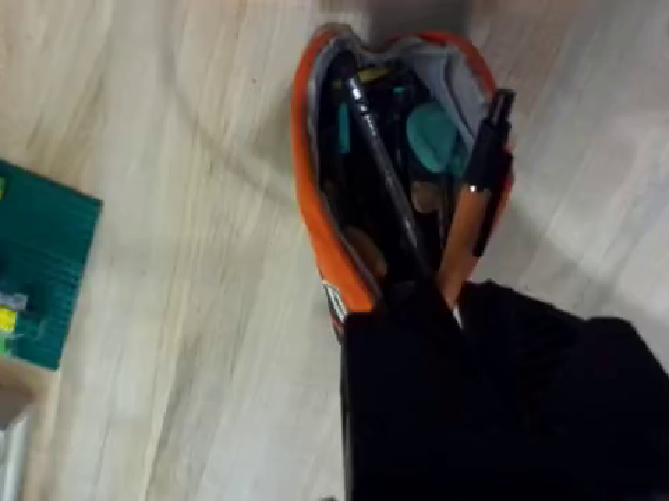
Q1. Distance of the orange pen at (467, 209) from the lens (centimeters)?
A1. roughly 19.6 centimeters

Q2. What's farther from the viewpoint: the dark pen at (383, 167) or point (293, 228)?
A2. point (293, 228)

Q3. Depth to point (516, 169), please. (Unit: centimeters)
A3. roughly 34.4 centimeters

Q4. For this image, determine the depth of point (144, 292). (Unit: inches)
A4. roughly 15.5 inches

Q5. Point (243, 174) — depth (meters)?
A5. roughly 0.356 meters

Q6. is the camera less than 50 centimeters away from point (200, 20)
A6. yep

